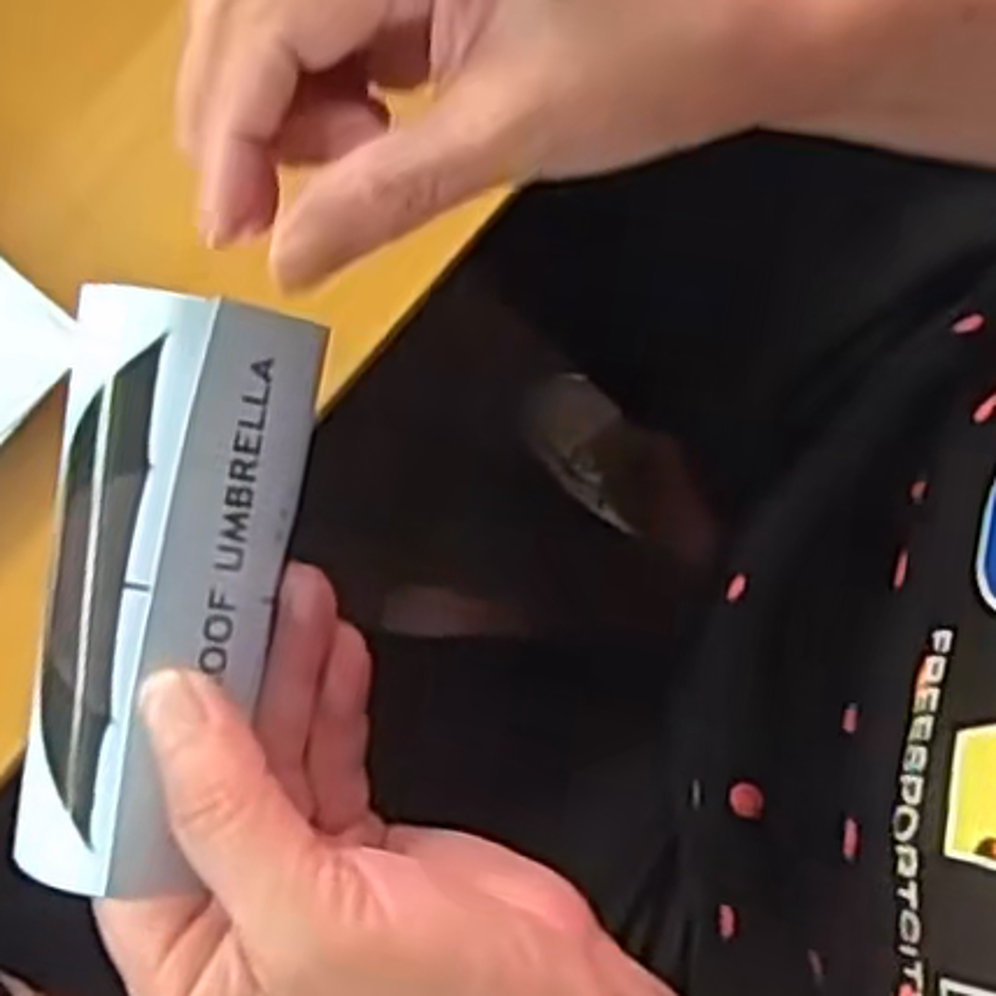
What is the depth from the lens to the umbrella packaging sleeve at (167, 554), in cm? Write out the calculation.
Edges: (201, 296), (120, 901)
Actual size parallel to the image plane: about 12.3 cm
Size in the image = sqrt((201 - 120)^2 + (901 - 296)^2) = 610 px
Focal length: about 1410 px
Depth = focal length * actual size / size in the image = 1410 * 12.3 / 610 = 28.4 cm
